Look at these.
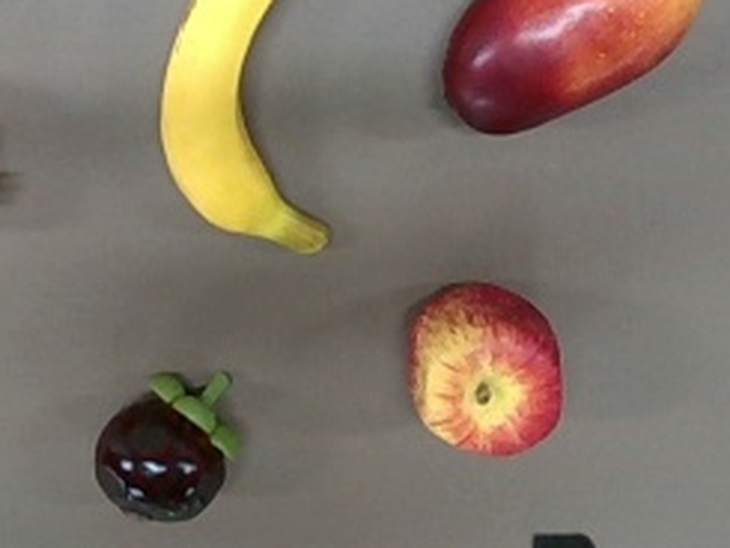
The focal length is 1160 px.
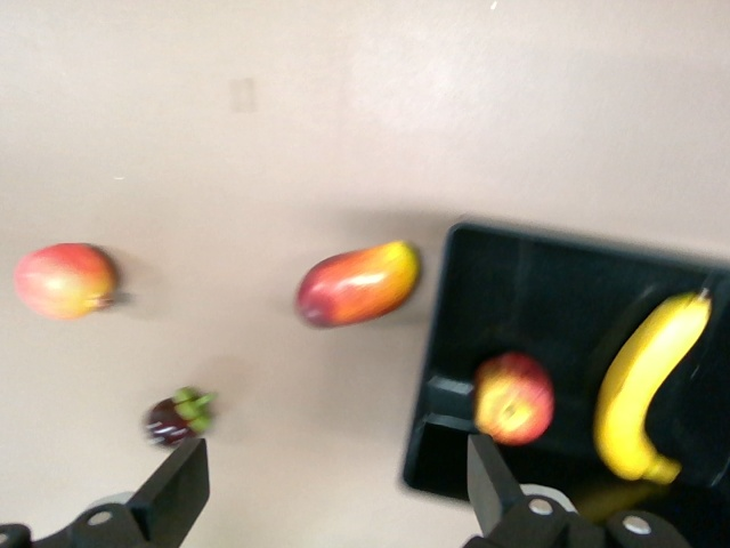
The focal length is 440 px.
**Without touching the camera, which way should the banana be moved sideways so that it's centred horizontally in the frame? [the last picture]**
left

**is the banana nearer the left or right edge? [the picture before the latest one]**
left

